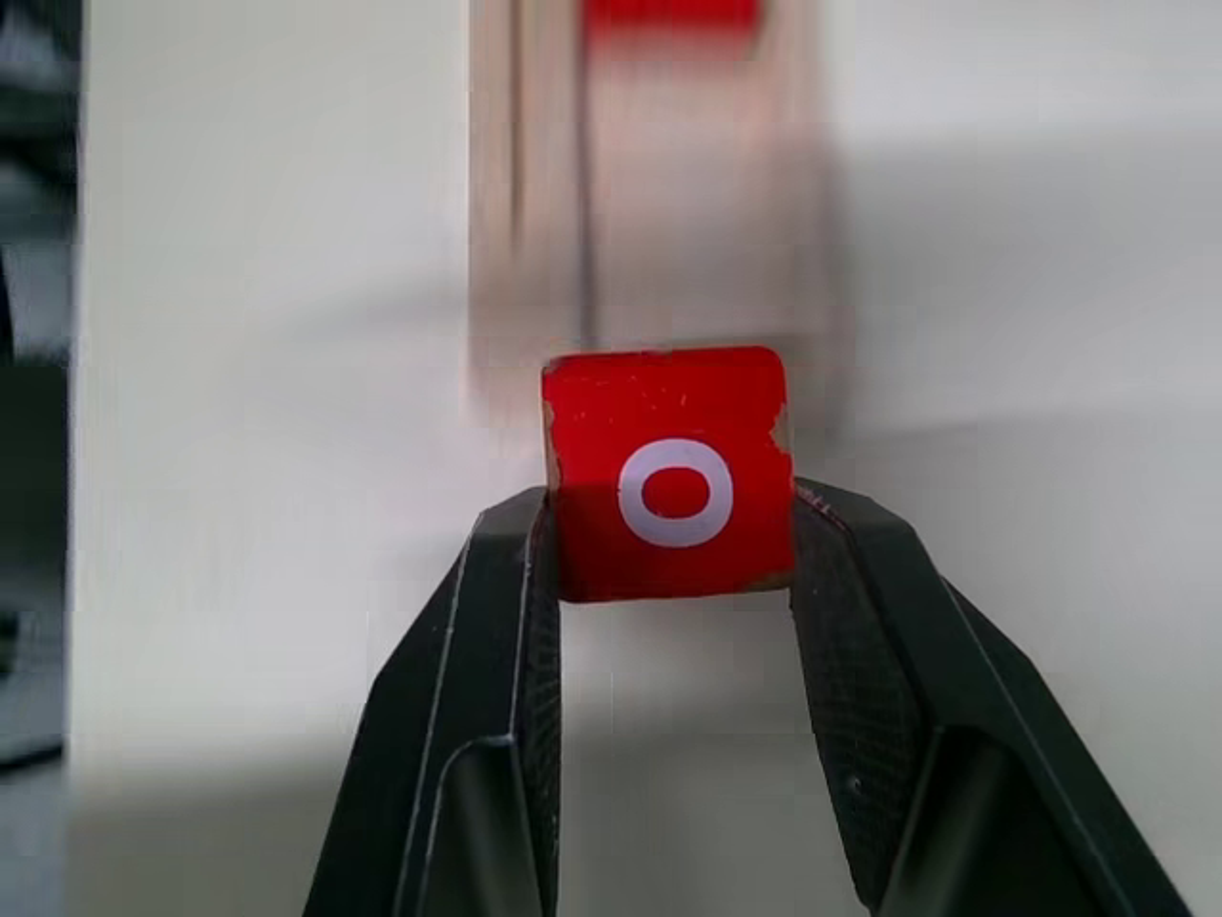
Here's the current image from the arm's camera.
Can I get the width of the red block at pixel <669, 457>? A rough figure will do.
3 cm

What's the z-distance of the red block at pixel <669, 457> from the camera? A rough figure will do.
10 cm

